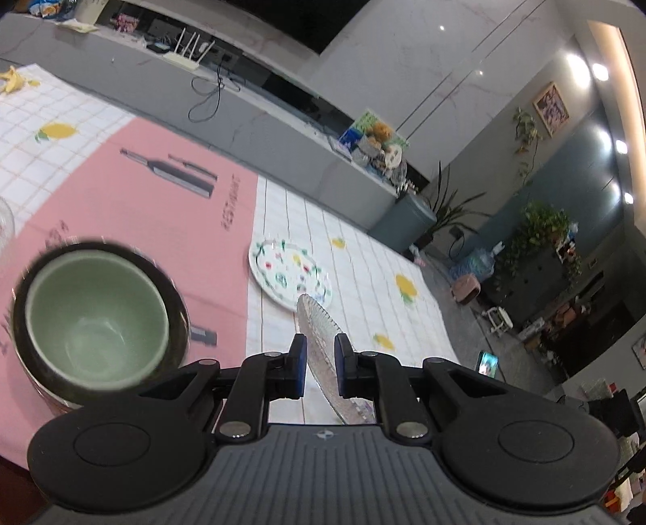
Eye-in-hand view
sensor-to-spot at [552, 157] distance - 186.7 cm.
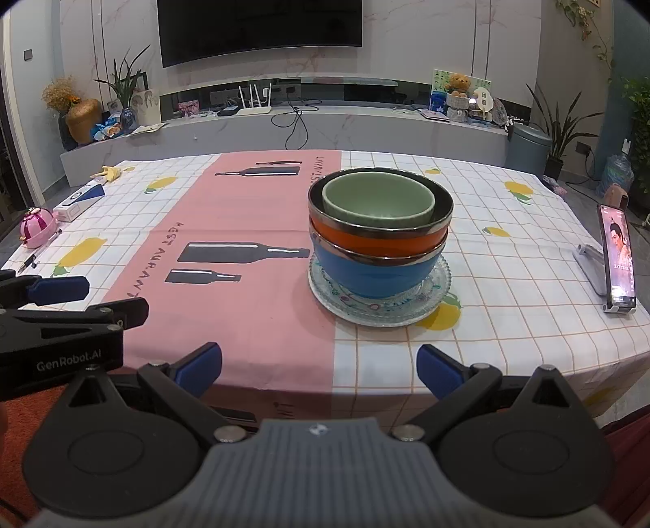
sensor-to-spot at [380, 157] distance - 61.7 cm.
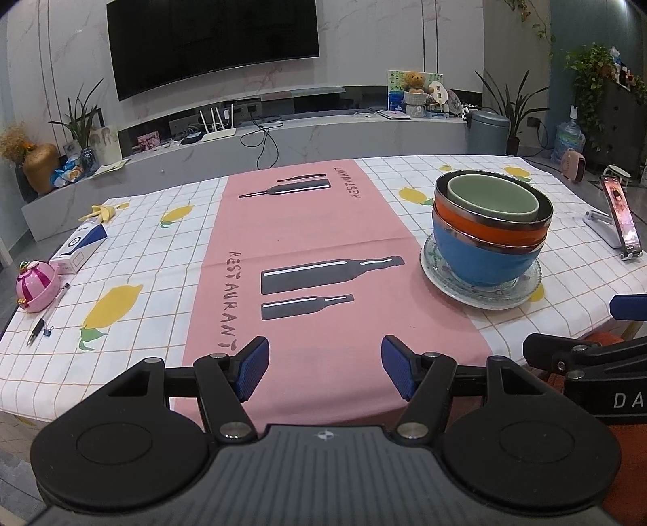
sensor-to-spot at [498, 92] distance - 156.7 cm.
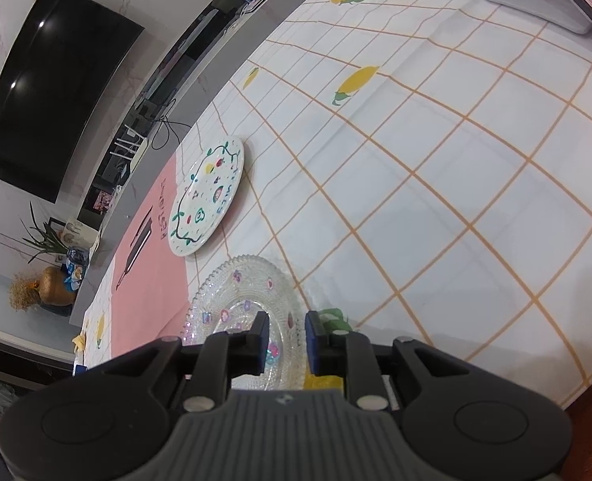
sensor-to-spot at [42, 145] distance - 113.5 cm.
